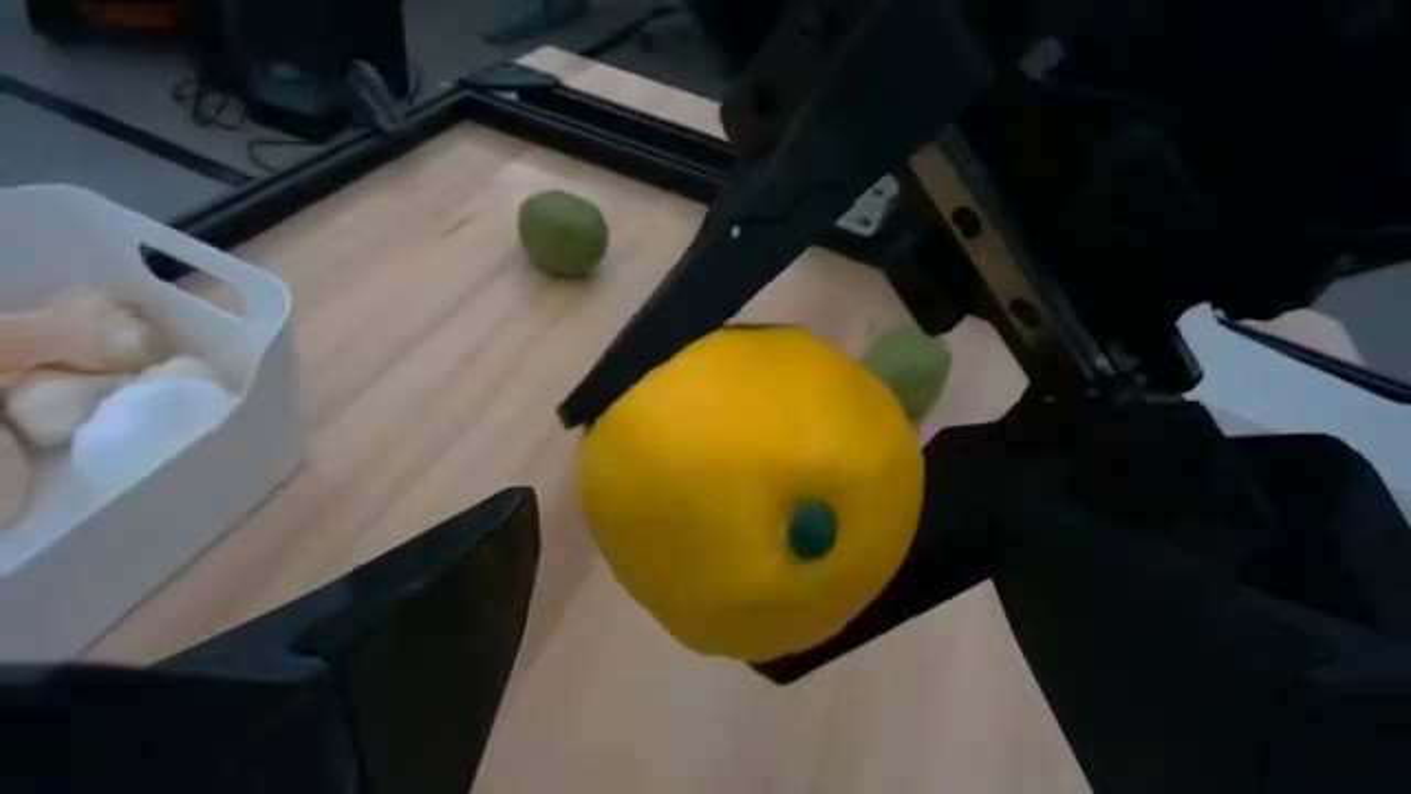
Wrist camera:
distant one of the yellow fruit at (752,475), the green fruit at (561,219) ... green fruit
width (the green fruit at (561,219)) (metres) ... 0.052
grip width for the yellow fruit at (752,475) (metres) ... 0.046
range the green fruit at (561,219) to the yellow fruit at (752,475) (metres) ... 0.354
